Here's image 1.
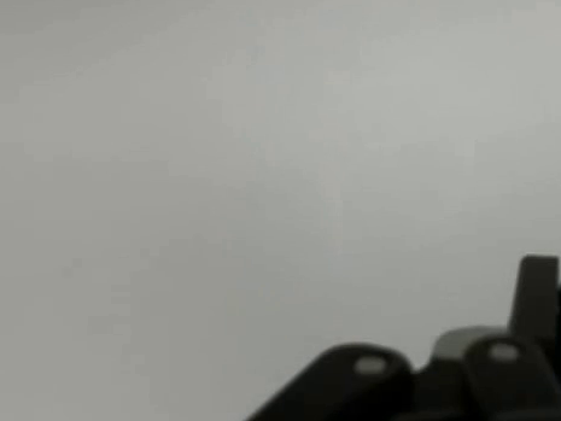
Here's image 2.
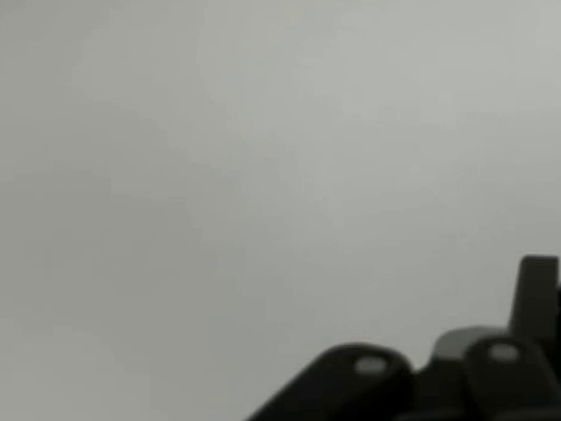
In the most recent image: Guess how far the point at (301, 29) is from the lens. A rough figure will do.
13 inches
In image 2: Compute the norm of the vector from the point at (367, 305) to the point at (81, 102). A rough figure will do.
5 inches
